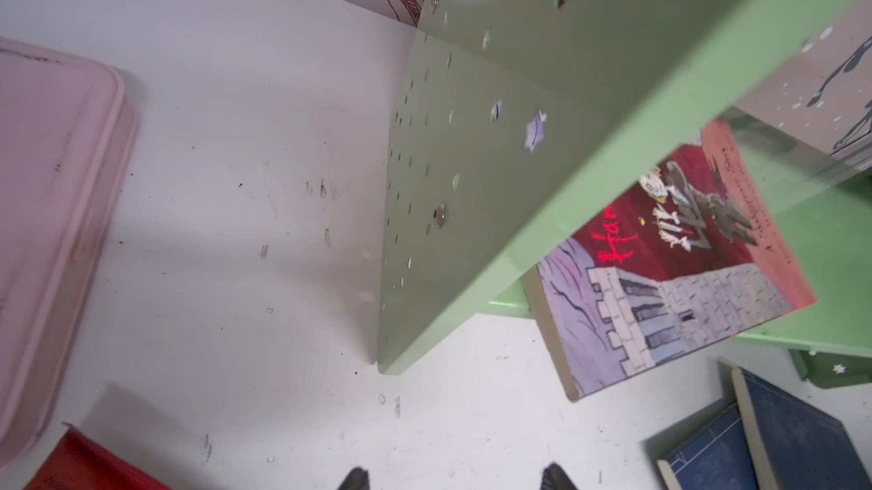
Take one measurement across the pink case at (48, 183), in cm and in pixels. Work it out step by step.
Actual span ≈ 17.9 cm
Opposite edges: (48, 49), (48, 414)
Span in pixels = 414 − 49 = 365 px
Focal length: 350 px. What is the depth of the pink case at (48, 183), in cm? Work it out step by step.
Distance from the camera = focal length × actual span / span in pixels = 350 × 17.9 / 365 = 17.2 cm
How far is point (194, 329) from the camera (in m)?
0.191
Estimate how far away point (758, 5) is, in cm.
3.9
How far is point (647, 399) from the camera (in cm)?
30.0
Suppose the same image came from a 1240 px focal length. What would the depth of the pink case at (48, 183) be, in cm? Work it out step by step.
Distance from the camera = focal length × actual span / span in pixels = 1240 × 17.9 / 365 = 60.8 cm
